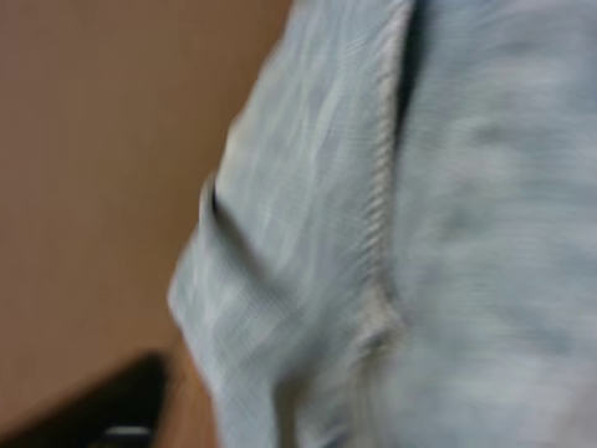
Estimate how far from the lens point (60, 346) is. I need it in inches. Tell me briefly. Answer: 11.1 inches from the camera.
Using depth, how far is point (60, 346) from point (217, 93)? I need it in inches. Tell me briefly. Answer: The distance is about 7.8 inches.
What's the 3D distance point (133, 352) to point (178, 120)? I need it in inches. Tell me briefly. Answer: Estimated: 7.1 inches.
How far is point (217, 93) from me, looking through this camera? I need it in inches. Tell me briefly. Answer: 10.2 inches.
